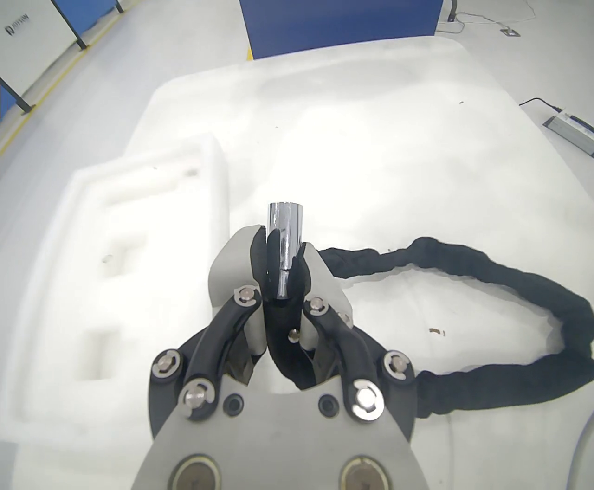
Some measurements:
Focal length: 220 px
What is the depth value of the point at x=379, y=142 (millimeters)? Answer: Close to 280 mm.
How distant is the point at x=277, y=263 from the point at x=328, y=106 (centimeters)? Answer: That's roughly 31.9 cm.
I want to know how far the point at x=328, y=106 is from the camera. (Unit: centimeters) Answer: Depth: 33.1 cm.
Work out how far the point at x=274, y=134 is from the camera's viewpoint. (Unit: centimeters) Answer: 31.8 cm from the camera.
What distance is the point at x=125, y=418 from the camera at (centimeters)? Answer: About 14.7 cm from the camera.
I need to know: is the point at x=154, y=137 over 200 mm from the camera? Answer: Yes
